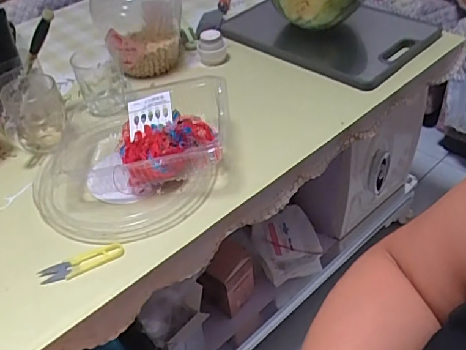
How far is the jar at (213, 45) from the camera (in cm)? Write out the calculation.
Edge pixels: (211, 29), (211, 66)
Physical size ≈ 6.8 cm
Size in pixels = 66 - 29 = 37 px
Focal length ≈ 470 px
Depth = focal length · physical size / size in pixels = 470 · 6.8 / 37 = 86.4 cm
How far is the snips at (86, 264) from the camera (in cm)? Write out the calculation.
Edge pixels: (41, 281), (124, 248)
Physical size ≈ 10.0 cm
Size in pixels = √((124 - 41)² + (281 - 248)²) = 89 px
Depth = focal length · physical size / size in pixels = 470 · 10.0 / 89 = 52.8 cm
